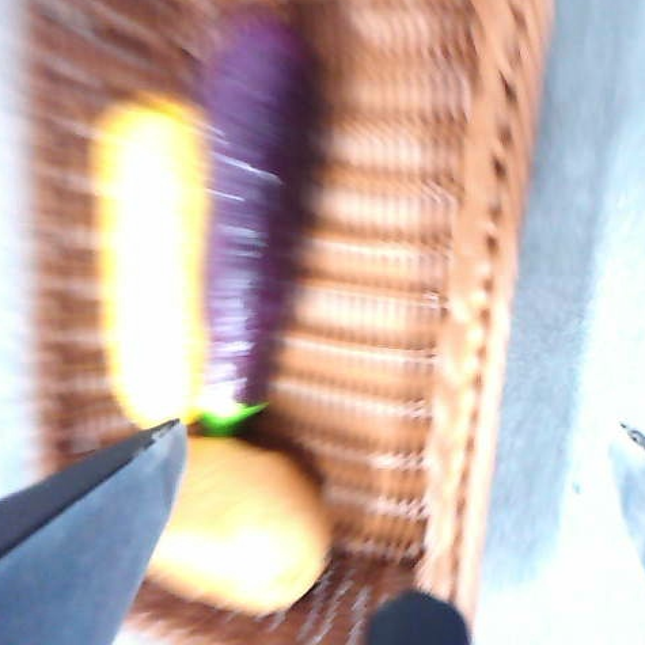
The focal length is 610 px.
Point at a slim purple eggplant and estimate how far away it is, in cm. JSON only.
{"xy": [258, 87], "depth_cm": 20.2}
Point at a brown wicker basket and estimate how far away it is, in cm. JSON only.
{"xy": [389, 380], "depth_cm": 25.6}
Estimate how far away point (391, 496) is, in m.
0.26
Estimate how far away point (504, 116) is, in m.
0.17
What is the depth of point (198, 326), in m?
0.24
